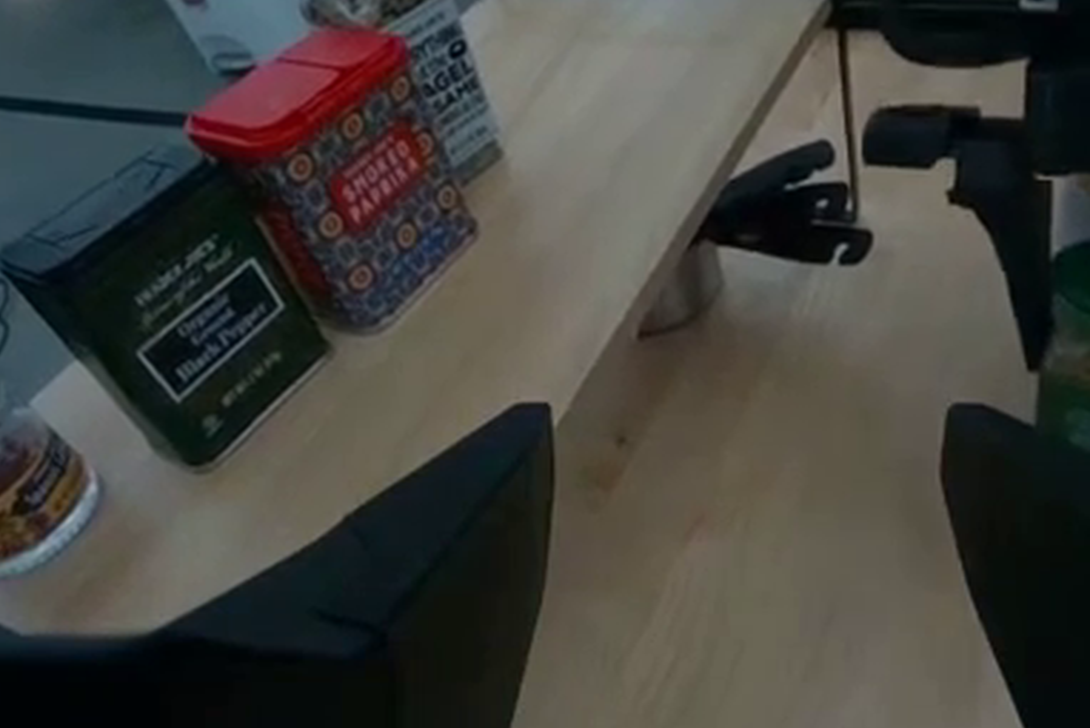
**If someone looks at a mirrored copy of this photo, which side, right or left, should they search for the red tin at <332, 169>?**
Right

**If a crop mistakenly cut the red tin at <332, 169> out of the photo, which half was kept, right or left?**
Right

